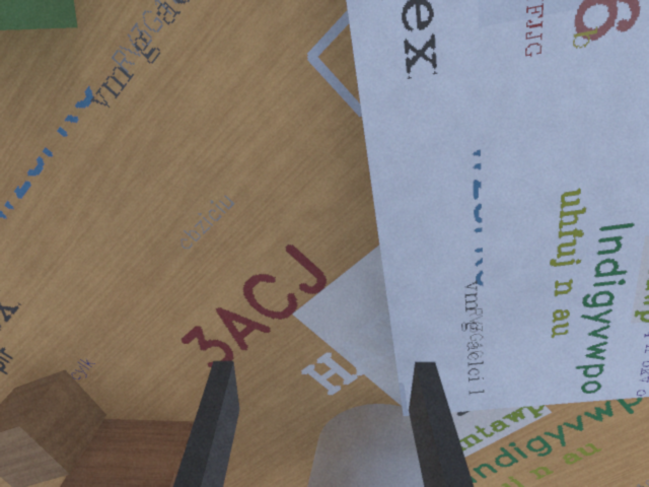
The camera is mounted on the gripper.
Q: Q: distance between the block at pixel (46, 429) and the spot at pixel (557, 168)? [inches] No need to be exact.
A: 8in
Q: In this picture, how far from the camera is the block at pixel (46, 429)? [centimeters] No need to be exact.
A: 17cm
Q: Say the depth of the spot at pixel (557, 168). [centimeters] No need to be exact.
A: 11cm
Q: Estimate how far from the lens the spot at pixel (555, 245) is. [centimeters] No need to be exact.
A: 12cm
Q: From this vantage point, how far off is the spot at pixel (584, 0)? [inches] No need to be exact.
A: 4in
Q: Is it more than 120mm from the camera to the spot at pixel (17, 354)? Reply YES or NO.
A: YES
